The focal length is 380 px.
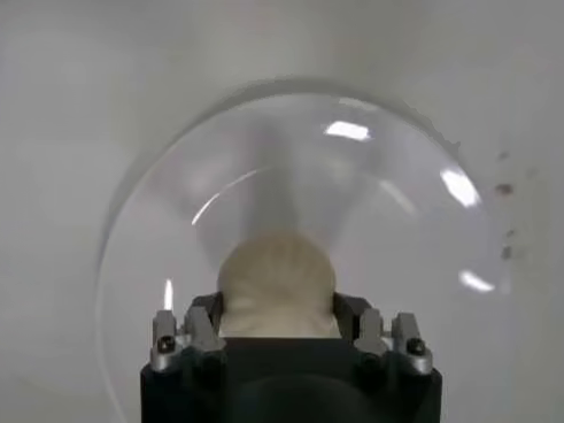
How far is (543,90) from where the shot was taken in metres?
0.345

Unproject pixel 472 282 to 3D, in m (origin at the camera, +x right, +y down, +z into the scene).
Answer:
(0.158, 0.059, 0.320)

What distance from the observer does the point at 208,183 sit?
28.2 centimetres

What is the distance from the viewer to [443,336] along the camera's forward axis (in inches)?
12.57

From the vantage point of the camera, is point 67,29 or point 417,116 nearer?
point 67,29

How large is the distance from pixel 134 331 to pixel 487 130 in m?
0.335

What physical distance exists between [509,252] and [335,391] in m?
0.276

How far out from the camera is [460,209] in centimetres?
31.7

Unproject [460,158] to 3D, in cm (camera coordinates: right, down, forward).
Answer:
(15.3, -4.6, 33.2)

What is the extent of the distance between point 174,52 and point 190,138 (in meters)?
0.078

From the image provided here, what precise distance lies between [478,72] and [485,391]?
0.270 metres

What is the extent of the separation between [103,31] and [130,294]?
203 mm

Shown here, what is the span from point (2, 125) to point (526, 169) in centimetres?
43.3

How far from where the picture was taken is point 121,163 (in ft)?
0.932

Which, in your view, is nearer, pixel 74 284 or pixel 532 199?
pixel 74 284

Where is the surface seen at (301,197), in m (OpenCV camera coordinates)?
(0.015, -0.011, 0.302)

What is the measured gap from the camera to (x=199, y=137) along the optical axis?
0.893ft

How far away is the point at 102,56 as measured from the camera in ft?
0.929

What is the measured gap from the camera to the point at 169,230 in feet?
0.908

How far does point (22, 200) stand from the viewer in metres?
0.271
